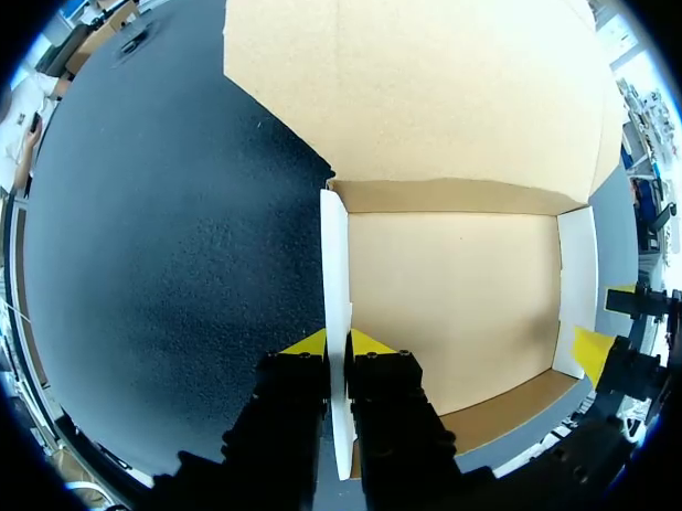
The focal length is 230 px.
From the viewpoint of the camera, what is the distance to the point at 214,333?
0.111 metres

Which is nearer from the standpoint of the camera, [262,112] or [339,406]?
[339,406]

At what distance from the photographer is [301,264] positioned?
0.116 meters

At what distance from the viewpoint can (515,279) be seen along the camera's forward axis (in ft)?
0.406

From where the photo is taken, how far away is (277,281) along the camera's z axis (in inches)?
4.51

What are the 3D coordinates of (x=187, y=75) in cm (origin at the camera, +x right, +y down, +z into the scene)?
(-12.4, -14.3, 11.3)

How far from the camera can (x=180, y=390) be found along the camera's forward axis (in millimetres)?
107

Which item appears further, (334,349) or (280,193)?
(280,193)

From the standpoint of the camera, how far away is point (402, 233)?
11.9 cm

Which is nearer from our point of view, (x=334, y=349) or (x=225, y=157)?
(x=334, y=349)

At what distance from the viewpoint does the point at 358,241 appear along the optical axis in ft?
0.385

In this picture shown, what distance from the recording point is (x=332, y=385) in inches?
3.02

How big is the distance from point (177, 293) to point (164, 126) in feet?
0.386

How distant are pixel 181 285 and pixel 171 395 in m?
0.084

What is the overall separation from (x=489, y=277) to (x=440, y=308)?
39 millimetres

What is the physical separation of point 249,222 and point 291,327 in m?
0.059

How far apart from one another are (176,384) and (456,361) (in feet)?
0.591

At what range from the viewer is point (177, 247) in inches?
4.36

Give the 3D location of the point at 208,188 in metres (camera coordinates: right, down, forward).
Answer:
(-0.076, -0.038, 0.113)

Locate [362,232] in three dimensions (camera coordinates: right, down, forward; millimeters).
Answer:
(11, -12, 118)

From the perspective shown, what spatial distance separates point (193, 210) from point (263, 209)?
0.143 feet
